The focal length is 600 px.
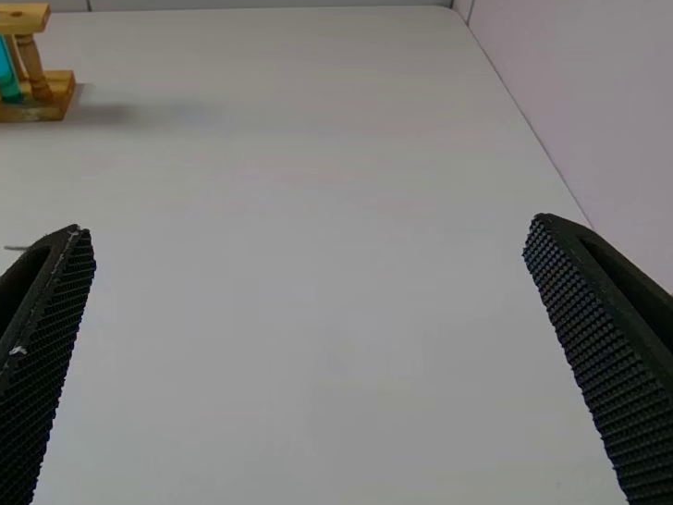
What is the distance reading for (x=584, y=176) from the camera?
0.481 meters

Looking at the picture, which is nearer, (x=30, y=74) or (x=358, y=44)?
(x=30, y=74)

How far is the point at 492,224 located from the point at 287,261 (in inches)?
6.17

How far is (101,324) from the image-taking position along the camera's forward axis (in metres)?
0.330

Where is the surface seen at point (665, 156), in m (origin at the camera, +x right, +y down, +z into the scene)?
(0.199, -0.058, 0.395)

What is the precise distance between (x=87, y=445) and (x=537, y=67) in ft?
1.600

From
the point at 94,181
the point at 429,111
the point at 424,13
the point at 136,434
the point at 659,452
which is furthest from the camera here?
the point at 424,13

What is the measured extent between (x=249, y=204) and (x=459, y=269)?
0.509ft

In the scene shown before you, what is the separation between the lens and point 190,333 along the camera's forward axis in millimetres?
335

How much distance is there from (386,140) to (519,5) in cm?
20.6

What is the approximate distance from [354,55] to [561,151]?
0.252 m

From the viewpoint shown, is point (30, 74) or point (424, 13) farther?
point (424, 13)

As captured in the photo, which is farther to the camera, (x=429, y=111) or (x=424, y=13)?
(x=424, y=13)

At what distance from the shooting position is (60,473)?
247 millimetres

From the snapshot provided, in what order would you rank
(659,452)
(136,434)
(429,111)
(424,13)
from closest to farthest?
(659,452) → (136,434) → (429,111) → (424,13)

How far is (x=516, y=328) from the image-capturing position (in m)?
0.375

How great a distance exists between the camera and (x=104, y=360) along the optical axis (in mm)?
308

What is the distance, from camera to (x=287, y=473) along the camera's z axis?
0.274m

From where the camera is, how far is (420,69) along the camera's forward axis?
64.3cm

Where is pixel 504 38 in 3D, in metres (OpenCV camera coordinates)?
(0.167, -0.217, 0.637)

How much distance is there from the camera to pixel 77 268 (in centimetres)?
11.2

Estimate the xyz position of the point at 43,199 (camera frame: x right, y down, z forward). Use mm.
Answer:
(-214, -39, 419)

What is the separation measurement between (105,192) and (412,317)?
0.793 ft
